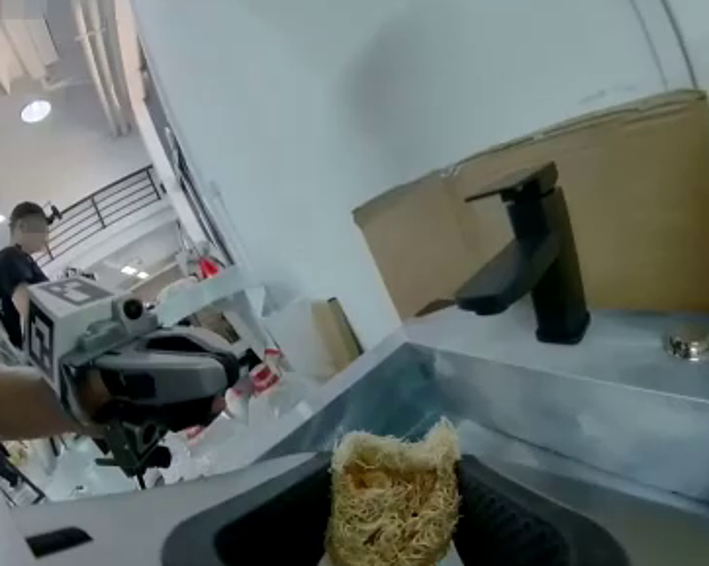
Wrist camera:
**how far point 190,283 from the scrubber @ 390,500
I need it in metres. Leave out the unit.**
1.261

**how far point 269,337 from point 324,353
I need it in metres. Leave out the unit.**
0.231

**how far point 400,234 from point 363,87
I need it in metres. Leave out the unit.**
0.267

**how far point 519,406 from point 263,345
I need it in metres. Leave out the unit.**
1.138

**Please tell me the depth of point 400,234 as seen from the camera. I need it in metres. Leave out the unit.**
0.543

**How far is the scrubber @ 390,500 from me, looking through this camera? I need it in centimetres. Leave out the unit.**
8.3

